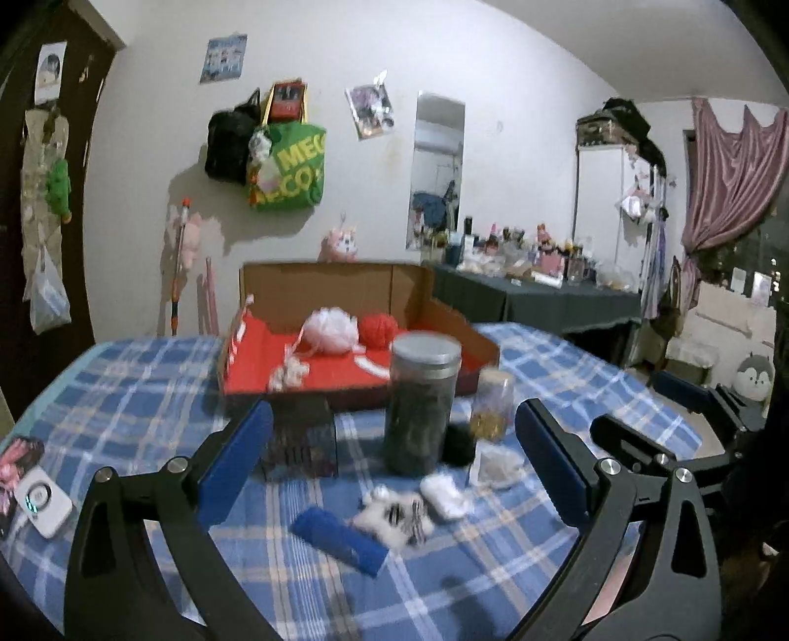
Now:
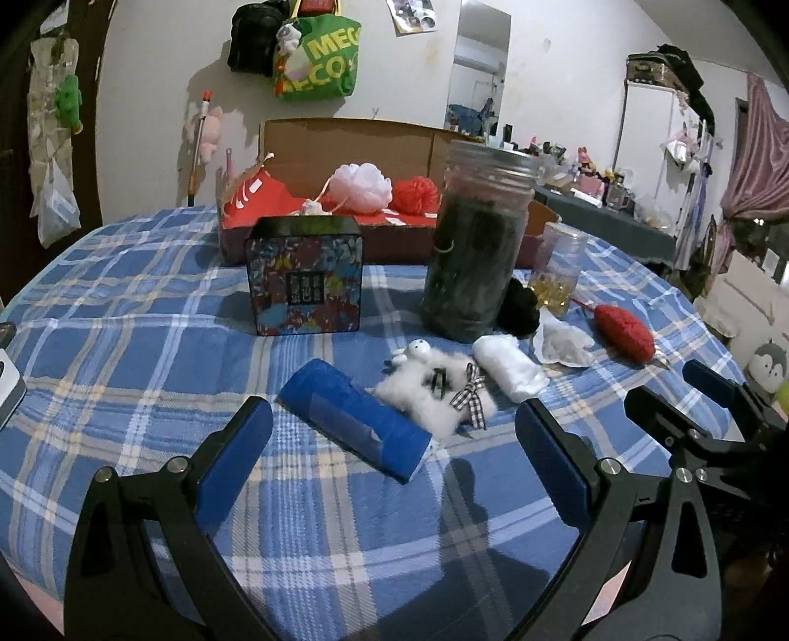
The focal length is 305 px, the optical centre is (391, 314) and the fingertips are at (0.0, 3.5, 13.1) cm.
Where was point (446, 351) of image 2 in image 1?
[399, 492]
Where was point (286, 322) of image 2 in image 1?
[287, 475]
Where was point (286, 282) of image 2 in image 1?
[284, 453]
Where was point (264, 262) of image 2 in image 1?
[267, 441]
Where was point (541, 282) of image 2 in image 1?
[478, 419]
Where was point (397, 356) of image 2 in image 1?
[366, 497]
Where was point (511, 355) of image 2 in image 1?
[446, 490]
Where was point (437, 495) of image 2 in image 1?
[395, 582]
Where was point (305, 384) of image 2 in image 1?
[307, 522]
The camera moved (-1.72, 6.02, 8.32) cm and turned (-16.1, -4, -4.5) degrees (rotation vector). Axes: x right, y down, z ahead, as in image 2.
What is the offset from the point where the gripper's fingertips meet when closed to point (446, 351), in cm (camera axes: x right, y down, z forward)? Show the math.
Match in image 1: (399, 492)
Lens distortion: too large to triangulate
Depth by eye ≈ 19.4 cm
Right of the camera = (x − centre x) × depth ÷ focal length = (446 − 391) × 19.4 ÷ 305 = 3.5 cm
Down from the camera = (y − centre y) × depth ÷ focal length = (351 − 314) × 19.4 ÷ 305 = 2.4 cm
From the fingertips = (right, down, depth) − fingertips = (3.5, 2.4, 19.4) − (0.0, 3.5, 13.1) = (3.5, -1.1, 6.3) cm
Would the fingertips close on that exact spot? no
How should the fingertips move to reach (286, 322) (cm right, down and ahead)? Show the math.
Match in image 1: (287, 475)
Lens distortion: too large to triangulate
Depth by eye ≈ 18.5 cm
Right of the camera ≈ -6.7 cm
Down from the camera ≈ 0.5 cm
From the fingertips = (right, down, depth) − fingertips = (-6.7, 0.5, 18.5) − (0.0, 3.5, 13.1) = (-6.7, -3.0, 5.4) cm
Would the fingertips close on that exact spot? no
